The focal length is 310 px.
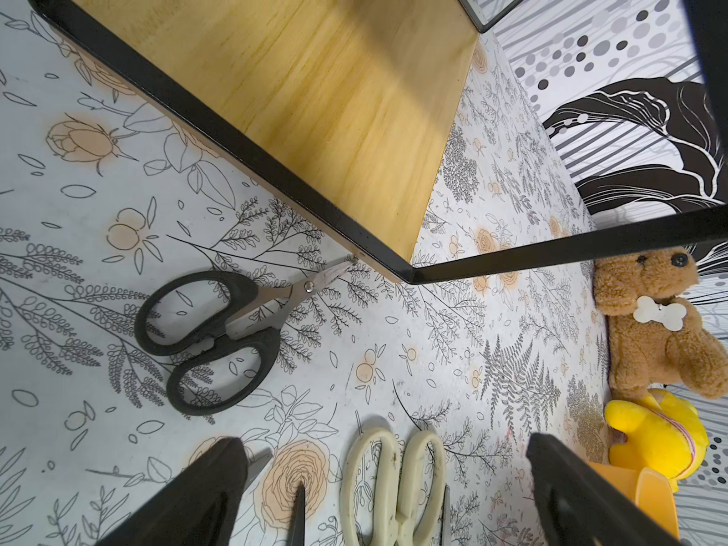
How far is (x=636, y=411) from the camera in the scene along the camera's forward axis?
1.284 ft

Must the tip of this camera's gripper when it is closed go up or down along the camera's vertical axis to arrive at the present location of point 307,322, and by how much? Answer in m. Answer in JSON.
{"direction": "up", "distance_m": 0.024}

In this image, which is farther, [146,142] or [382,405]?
[382,405]

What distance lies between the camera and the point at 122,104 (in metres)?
0.14

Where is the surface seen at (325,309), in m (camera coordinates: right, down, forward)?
(-0.022, 0.020, 0.185)

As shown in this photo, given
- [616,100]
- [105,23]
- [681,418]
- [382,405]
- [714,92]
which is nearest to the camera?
[714,92]

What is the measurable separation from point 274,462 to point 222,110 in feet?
0.54

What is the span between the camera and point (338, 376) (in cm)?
18.4

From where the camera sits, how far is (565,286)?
0.39 m

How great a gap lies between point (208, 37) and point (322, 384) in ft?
0.58

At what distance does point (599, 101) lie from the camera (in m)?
0.39

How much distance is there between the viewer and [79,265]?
125 mm

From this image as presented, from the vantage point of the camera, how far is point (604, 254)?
12.0cm

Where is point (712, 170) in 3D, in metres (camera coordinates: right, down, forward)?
(0.473, -0.131, 0.392)

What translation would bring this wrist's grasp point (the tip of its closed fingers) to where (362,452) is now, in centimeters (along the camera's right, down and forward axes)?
(-0.6, 4.4, 7.9)

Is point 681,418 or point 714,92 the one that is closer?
point 714,92

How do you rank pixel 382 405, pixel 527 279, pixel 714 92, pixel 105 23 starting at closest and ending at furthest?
pixel 714 92, pixel 105 23, pixel 382 405, pixel 527 279

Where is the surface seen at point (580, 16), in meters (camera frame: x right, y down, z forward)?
(0.248, -0.275, 0.340)

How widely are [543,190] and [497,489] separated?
0.33 meters

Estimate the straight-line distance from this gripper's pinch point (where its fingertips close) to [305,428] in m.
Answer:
0.09

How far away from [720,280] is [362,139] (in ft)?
2.29

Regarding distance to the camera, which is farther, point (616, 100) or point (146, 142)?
point (616, 100)

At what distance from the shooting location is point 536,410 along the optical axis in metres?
0.31

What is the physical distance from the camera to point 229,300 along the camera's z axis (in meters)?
0.15

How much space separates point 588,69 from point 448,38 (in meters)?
0.23

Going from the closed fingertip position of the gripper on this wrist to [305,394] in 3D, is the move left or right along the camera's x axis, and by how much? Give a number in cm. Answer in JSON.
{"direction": "left", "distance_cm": 3.7}

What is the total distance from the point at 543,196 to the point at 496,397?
256mm
